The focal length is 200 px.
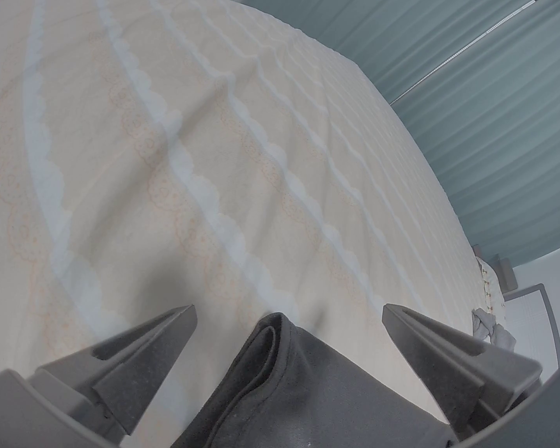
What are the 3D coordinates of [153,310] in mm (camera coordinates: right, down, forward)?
(-58, 40, 80)

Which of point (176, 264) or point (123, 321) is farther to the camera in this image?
point (176, 264)

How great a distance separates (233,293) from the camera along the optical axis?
0.346ft

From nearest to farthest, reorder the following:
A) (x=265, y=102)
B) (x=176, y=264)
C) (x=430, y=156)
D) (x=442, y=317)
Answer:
(x=176, y=264) → (x=265, y=102) → (x=442, y=317) → (x=430, y=156)

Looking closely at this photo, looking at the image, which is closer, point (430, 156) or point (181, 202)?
point (181, 202)

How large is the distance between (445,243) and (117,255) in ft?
2.143

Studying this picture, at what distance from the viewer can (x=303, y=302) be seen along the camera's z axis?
13.0cm

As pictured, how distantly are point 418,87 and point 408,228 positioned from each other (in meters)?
1.381

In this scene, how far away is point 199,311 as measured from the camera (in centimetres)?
9.2

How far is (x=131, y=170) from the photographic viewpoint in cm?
9.1

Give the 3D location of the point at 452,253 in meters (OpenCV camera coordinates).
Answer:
(0.502, 0.094, 0.474)

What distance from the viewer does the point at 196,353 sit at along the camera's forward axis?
8.3cm

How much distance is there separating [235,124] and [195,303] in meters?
0.135

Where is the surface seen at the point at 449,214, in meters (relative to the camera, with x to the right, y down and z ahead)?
(0.745, -0.033, 0.717)

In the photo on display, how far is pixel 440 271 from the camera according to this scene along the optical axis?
33.4 centimetres

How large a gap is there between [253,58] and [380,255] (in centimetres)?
29.3

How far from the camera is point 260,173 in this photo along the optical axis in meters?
0.149

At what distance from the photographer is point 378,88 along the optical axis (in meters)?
1.180

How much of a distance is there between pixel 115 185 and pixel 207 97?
0.104 metres

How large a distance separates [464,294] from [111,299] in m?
0.744

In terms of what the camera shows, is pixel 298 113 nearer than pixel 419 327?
No

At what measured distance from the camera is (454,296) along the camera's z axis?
0.359 metres

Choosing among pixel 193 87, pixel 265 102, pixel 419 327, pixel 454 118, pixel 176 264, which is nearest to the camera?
pixel 419 327
